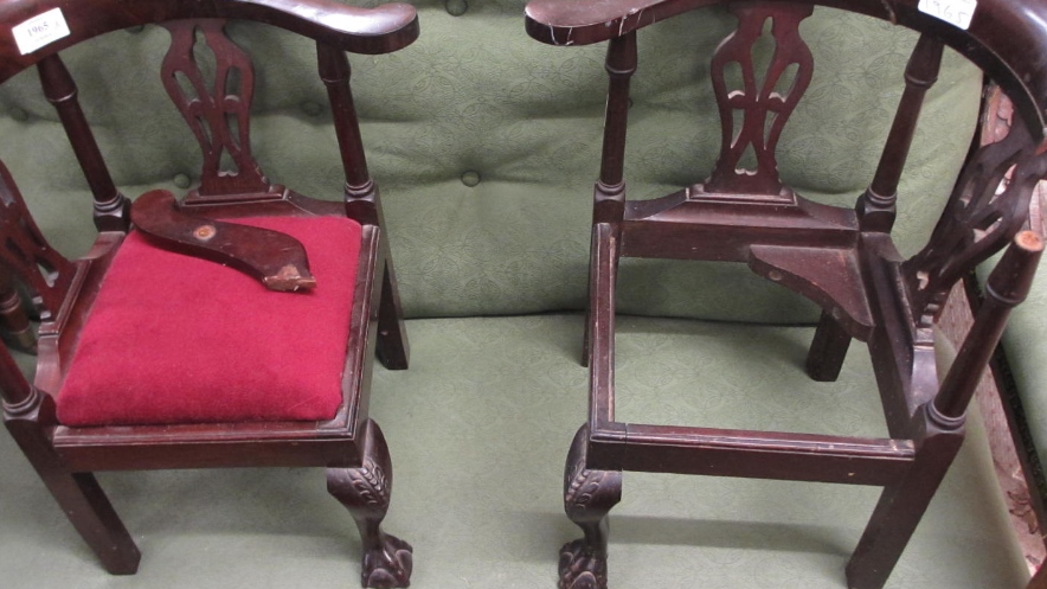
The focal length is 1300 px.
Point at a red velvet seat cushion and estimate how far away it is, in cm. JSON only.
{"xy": [213, 335], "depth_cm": 108.2}
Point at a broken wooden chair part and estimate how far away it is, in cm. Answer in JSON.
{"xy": [224, 242], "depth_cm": 115.8}
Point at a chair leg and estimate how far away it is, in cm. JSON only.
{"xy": [372, 512], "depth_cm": 113.9}
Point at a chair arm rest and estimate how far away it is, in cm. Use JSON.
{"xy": [629, 4], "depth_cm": 107.2}
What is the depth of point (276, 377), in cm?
105.9
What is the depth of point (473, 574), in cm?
123.1
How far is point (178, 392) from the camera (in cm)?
106.5
